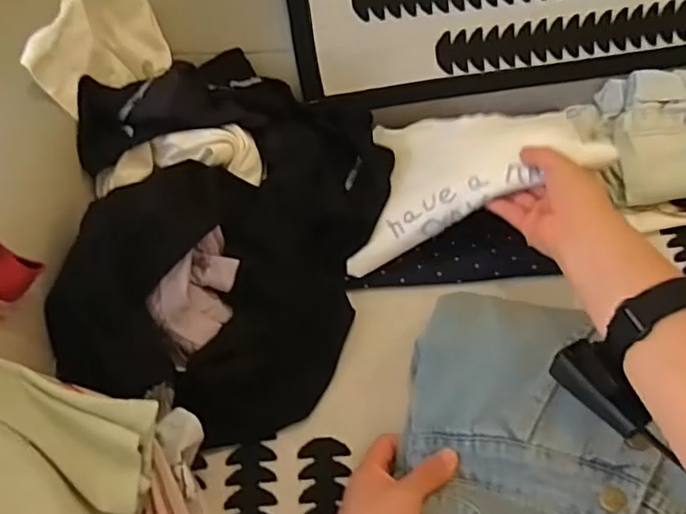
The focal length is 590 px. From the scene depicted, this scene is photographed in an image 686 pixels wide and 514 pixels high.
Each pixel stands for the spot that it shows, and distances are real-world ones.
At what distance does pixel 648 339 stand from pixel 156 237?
35.8cm

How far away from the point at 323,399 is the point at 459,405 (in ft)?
0.41

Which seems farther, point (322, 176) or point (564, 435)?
point (322, 176)

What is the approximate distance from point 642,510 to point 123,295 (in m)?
0.41

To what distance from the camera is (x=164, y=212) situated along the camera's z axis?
18.70 inches

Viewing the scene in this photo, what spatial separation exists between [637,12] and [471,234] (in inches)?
12.83

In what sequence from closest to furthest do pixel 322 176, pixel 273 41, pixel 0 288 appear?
pixel 0 288
pixel 322 176
pixel 273 41

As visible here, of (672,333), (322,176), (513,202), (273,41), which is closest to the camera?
(672,333)

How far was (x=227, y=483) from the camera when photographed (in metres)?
0.49

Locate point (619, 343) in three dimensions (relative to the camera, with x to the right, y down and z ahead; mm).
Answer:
(178, 55, 379)

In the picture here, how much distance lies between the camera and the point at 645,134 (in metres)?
0.61

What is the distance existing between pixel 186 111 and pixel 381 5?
0.836 ft

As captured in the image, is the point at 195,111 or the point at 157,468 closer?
the point at 157,468

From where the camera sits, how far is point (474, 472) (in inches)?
17.42

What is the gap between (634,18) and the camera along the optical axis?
0.66 meters

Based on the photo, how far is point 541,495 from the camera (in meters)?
0.43

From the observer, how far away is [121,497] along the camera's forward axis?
1.349 feet

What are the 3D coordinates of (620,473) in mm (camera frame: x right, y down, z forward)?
(199, 155, 423)

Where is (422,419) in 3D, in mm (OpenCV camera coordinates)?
(62, 127, 464)

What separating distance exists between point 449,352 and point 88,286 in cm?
28.5

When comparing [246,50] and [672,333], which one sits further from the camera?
[246,50]

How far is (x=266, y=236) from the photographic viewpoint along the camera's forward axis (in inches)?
21.70

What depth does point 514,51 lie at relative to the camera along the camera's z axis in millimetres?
669
